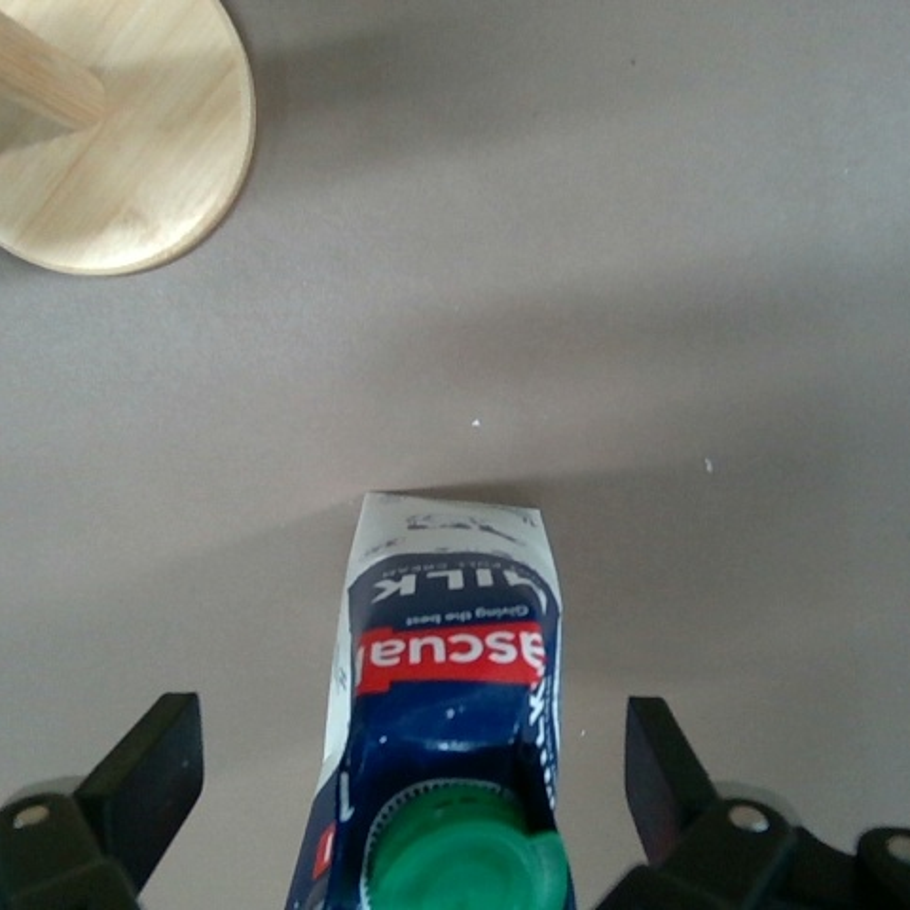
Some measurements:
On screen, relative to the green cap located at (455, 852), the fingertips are higher.
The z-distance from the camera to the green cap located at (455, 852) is 122 millimeters.
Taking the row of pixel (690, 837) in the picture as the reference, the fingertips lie above it.
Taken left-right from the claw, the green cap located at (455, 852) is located 10 millimeters right.
